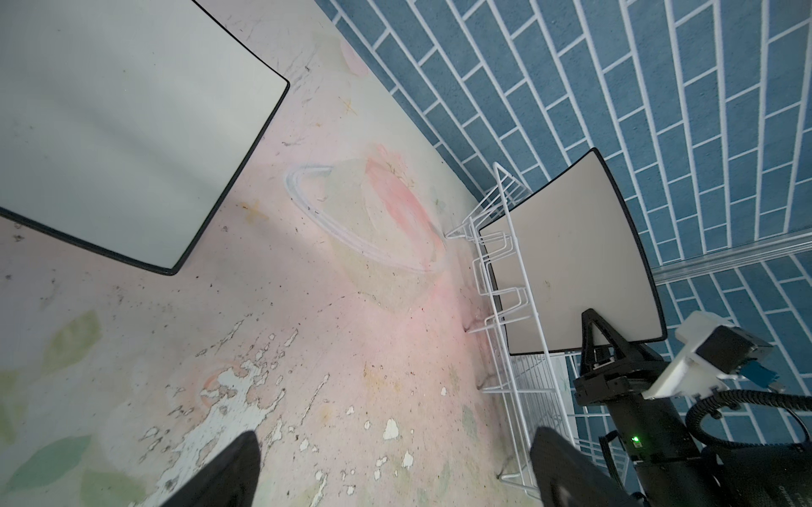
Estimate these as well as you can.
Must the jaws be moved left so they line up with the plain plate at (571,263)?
no

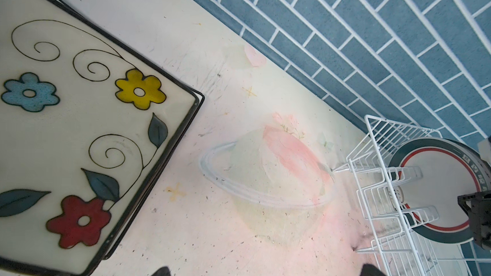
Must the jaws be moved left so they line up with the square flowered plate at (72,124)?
yes

